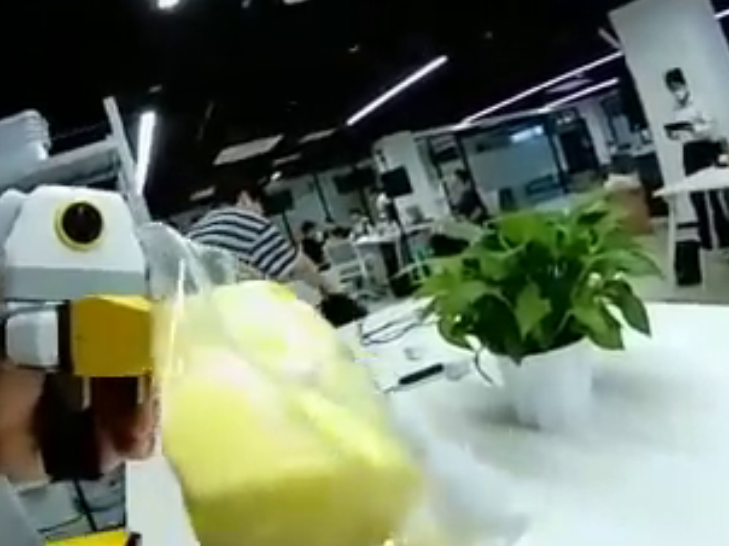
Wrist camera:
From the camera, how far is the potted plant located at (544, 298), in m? 0.657 m
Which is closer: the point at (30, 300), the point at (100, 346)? the point at (100, 346)
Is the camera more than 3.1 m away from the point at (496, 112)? yes
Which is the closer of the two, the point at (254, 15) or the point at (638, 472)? the point at (638, 472)
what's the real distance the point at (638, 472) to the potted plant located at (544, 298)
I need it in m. 0.259 m
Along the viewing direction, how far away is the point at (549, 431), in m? 0.707 m
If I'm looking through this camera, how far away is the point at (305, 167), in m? 5.650 m
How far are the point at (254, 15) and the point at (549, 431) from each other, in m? 3.450 m
